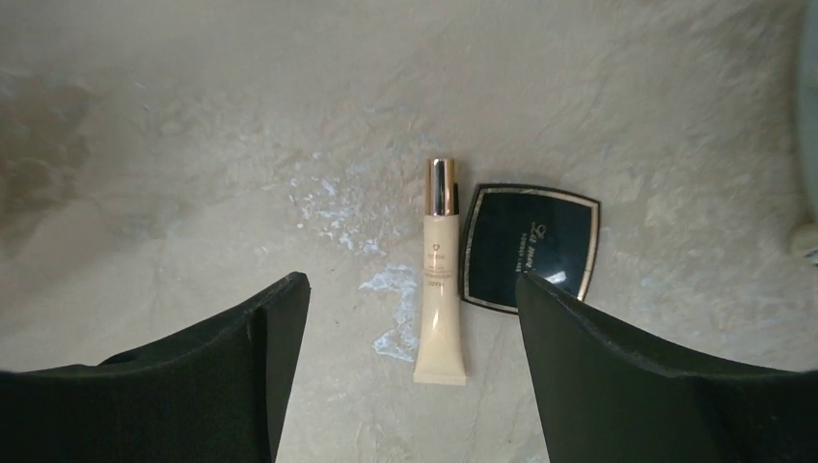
To grasp the black square compact @ (532, 224), the jaws have to slide right.
Along the tool axis, the black square compact @ (532, 224) sits beyond the tool tip by 54 mm.
The gold-capped tan tube @ (438, 366) lies ahead of the gripper tips, along the gripper axis, by 8 mm.
To bring the tool in line with the gold-capped tan tube @ (438, 366), nudge it right.
